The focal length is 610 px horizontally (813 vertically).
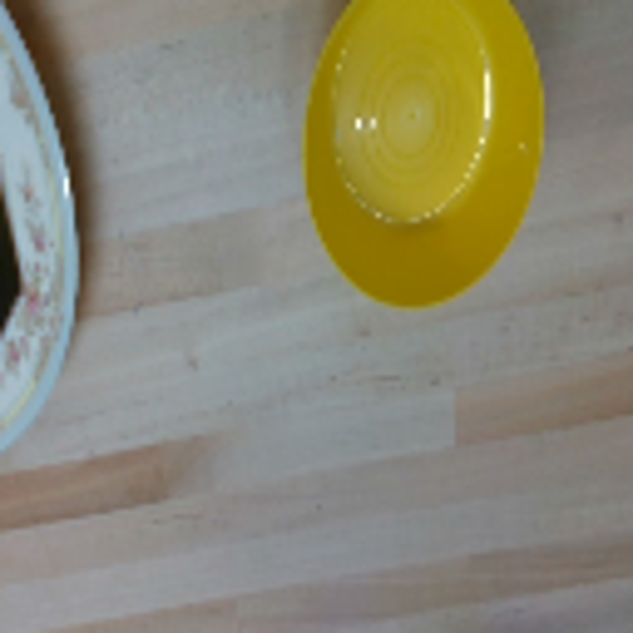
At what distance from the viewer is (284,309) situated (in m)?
0.359

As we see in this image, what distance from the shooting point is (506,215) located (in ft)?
1.013

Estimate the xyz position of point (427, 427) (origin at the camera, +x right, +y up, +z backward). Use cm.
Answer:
(7.0, -5.3, -38.5)

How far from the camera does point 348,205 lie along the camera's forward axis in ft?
1.074

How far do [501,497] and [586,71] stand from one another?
204mm

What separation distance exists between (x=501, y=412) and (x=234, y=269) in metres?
0.177

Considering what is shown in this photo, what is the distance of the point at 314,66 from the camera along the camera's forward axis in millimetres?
312

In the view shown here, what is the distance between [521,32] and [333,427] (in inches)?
7.96

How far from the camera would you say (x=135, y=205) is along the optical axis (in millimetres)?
338

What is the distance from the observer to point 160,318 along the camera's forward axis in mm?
362

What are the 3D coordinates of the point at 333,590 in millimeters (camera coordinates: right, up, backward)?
(12, -147, -435)

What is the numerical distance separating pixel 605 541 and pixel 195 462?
27.8 cm

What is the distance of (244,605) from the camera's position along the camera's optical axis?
1.450 feet

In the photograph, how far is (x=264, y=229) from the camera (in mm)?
342

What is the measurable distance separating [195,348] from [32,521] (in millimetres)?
159

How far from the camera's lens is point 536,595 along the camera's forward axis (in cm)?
43.3

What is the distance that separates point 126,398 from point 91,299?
0.053 meters

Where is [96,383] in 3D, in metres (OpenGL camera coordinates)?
(-0.136, -0.032, -0.378)
